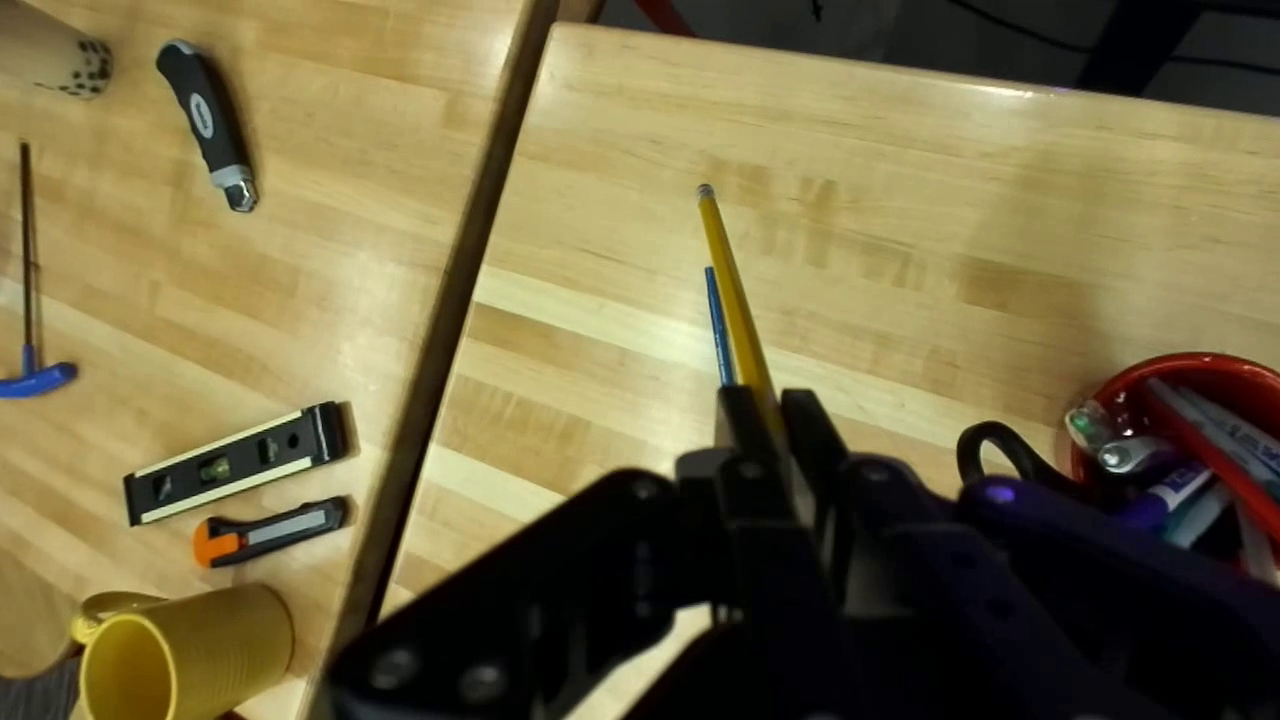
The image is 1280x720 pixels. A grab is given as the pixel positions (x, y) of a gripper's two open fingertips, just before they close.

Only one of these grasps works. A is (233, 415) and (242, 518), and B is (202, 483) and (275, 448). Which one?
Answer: A

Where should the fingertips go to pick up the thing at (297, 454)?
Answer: [[225, 429], [240, 508]]

